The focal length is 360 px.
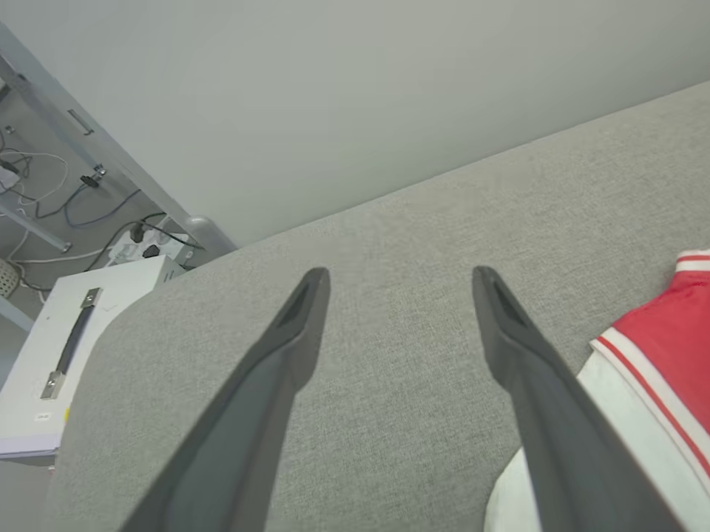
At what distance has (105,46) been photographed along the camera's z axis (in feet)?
1.28

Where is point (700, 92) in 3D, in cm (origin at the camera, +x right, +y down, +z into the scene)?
(34.3, -17.3, 31.3)

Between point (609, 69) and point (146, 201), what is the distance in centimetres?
122.9

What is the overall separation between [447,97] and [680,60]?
368 millimetres

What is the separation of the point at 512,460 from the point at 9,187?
6.515ft

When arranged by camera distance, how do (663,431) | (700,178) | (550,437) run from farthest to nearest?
(700,178) → (663,431) → (550,437)

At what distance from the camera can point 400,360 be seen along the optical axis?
241 mm

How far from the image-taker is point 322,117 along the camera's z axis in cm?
49.0

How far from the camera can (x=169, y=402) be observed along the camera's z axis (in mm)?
287

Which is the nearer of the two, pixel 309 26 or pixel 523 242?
pixel 523 242

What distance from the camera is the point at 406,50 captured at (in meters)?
0.43

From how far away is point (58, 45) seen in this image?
0.38 metres

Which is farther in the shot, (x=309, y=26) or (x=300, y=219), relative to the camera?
(x=300, y=219)

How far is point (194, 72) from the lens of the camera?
42.3cm

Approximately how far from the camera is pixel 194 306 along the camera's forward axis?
0.34 metres

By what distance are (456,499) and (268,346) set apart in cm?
17.1

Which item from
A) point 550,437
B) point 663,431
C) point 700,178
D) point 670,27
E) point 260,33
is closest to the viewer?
point 550,437

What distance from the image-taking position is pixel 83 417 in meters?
0.32

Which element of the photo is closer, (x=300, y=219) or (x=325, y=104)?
(x=325, y=104)

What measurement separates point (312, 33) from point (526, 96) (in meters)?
0.32

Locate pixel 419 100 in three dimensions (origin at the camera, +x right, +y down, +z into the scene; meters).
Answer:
(0.090, -0.230, 0.486)

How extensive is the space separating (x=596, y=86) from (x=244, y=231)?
614 millimetres

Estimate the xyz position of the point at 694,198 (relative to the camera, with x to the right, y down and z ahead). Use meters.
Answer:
(0.252, -0.050, 0.240)
